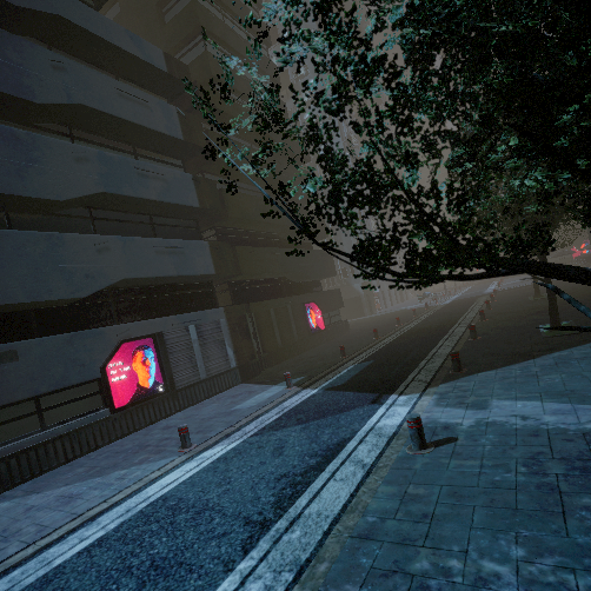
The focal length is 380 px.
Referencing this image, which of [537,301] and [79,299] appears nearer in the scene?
[79,299]

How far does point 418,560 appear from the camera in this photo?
3553 mm

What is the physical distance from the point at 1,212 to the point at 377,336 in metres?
17.8

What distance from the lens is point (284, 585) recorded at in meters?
3.66

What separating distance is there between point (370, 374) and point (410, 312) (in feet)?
78.3

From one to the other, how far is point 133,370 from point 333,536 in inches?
385

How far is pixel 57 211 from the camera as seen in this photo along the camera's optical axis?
12.5 metres

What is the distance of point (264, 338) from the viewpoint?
64.0 ft

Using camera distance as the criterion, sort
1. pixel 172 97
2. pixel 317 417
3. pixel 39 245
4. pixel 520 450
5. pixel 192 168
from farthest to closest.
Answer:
1. pixel 192 168
2. pixel 172 97
3. pixel 39 245
4. pixel 317 417
5. pixel 520 450

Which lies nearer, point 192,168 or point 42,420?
point 42,420

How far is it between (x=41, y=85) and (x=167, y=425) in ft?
36.9

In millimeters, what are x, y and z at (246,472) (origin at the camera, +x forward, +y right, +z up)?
(6665, -911, -3289)

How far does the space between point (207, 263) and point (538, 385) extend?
1273 centimetres

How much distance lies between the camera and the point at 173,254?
14.8 meters

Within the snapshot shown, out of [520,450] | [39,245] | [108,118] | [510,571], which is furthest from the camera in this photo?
[108,118]

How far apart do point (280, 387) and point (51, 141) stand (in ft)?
35.5

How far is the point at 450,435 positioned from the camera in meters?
6.35

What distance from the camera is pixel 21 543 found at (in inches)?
220

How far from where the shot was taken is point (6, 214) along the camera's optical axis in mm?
11148

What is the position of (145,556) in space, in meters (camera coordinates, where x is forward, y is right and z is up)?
(4.63, -1.99, -3.45)

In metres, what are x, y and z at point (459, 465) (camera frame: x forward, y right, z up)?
(5.26, 2.31, -2.43)

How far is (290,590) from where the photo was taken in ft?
11.7

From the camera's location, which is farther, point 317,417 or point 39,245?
point 39,245
